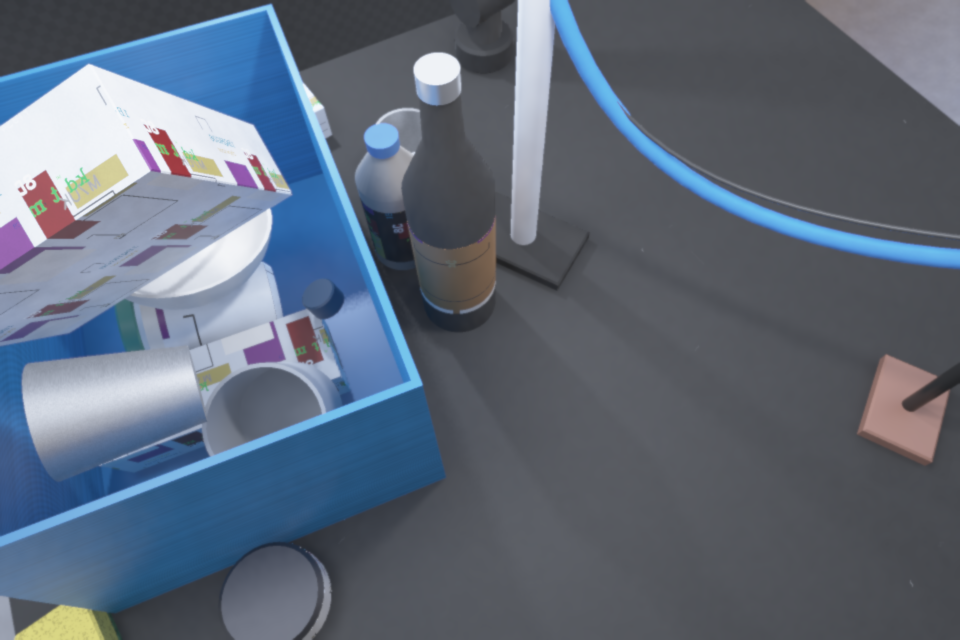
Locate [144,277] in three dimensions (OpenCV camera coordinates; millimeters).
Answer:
(-246, -31, 476)

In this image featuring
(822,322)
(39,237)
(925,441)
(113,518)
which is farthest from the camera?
(822,322)

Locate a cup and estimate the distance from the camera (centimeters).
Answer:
[108, 405], 40.9 centimeters

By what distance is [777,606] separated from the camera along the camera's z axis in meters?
0.54

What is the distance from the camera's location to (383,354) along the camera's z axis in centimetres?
65.7

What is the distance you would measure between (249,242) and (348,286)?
0.13 metres

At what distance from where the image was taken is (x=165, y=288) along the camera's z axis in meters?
0.57

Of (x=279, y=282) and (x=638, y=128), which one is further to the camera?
(x=279, y=282)

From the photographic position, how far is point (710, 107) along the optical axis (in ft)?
2.67

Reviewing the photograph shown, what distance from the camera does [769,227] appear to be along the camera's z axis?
1.676ft

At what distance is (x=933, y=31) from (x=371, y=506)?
260.1 cm

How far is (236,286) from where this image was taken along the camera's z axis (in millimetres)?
538

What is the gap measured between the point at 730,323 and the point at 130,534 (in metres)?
0.56

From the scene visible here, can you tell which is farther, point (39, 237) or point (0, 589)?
point (0, 589)

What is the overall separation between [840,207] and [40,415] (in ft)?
2.55

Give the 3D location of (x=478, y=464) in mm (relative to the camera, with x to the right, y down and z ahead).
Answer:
(-1, 134, 604)

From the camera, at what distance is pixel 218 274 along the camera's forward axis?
1.918ft

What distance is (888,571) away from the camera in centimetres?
55.2

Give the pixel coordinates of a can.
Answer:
(275,595)
